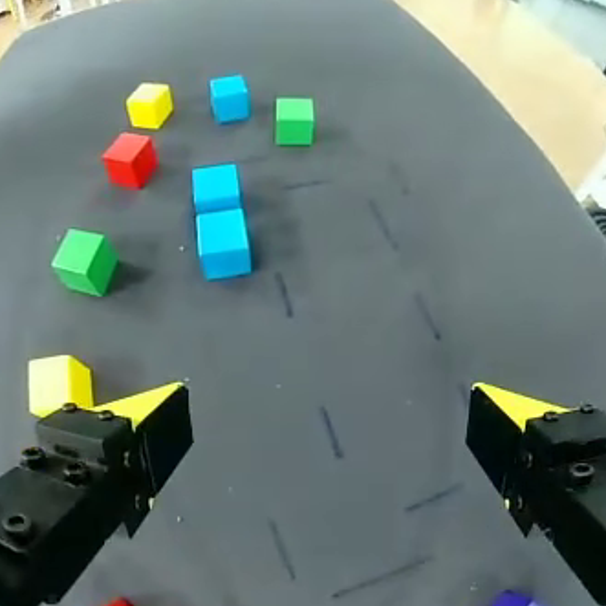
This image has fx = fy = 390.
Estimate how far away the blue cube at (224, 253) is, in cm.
23.8
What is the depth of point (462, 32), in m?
2.30
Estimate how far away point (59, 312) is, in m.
0.20
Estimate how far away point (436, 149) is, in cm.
33.8
